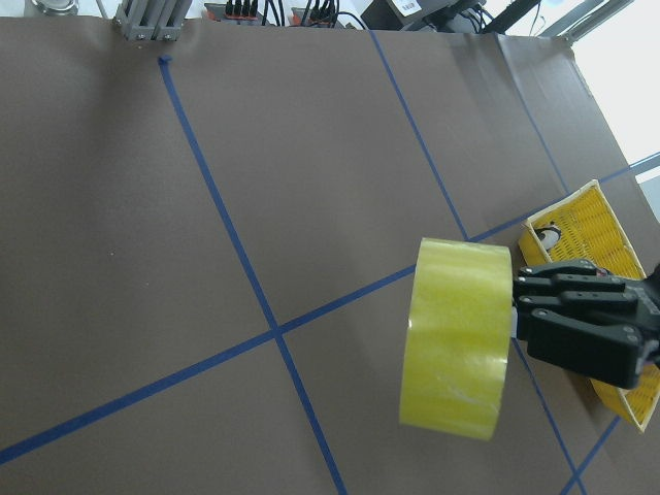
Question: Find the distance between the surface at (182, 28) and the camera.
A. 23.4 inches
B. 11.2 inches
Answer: A

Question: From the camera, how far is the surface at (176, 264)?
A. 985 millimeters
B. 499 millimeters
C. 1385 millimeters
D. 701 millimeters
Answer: B

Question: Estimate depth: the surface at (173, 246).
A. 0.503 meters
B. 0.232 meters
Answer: A

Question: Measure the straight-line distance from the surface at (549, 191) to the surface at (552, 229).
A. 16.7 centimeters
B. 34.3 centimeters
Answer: A

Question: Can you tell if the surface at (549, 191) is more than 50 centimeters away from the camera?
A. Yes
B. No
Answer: A

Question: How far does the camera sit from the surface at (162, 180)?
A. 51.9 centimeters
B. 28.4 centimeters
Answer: A

